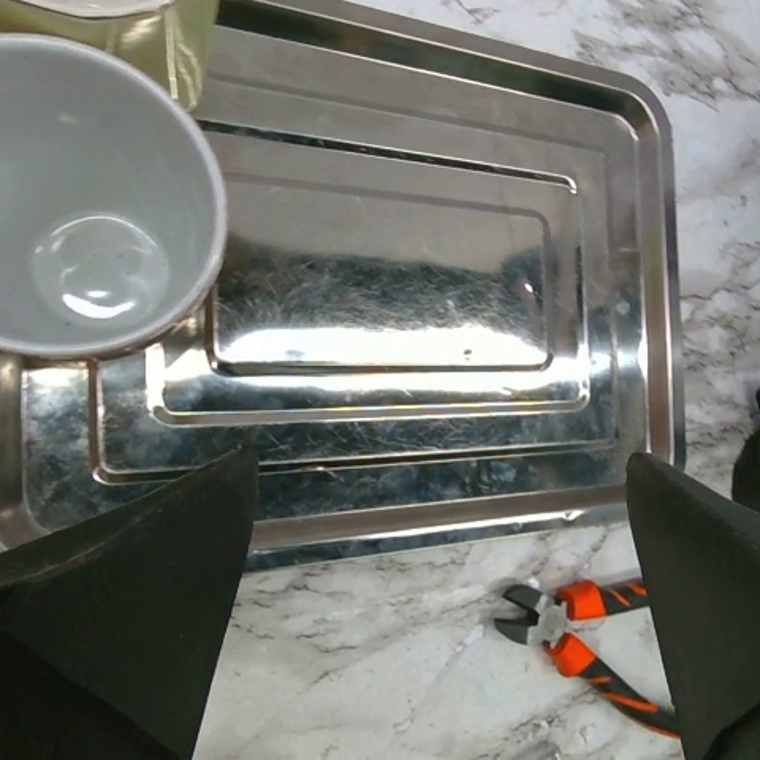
Taking leftward in the camera view as positive, is the sideways position of the pale mug minus that of the gripper negative or positive?
Positive.
Going to the pale mug and then back again, does the gripper move rightward first, in the camera's view?
No.
Turned upside down by a half turn, would the image show the steel tray located at column 623, row 317 in its left half?
Yes.
